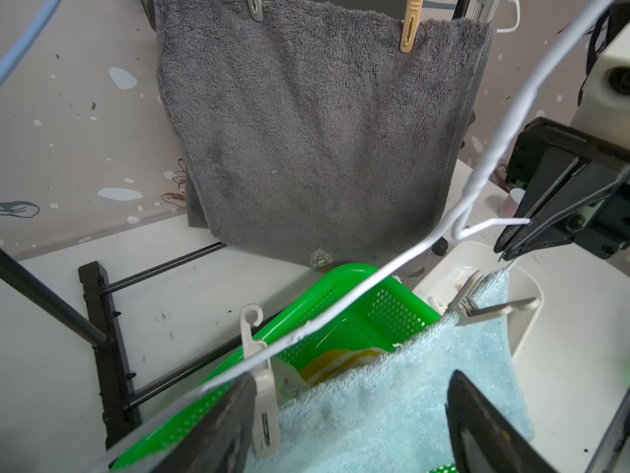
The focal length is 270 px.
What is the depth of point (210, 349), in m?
0.398
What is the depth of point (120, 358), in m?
0.361
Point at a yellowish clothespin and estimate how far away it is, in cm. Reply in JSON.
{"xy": [411, 23], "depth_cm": 26.4}
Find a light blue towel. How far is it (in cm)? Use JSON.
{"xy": [390, 424], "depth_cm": 21.6}
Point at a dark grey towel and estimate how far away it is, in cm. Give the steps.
Pixel: (321, 123)
Opposite edges: (169, 115), (458, 151)
Apparent span = sqrt((458 - 169)^2 + (151 - 115)^2) = 291 px
True span ≈ 36.0 cm
Depth = focal length * true span / apparent span = 270 * 36.0 / 291 = 33.4 cm
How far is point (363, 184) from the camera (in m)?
0.392
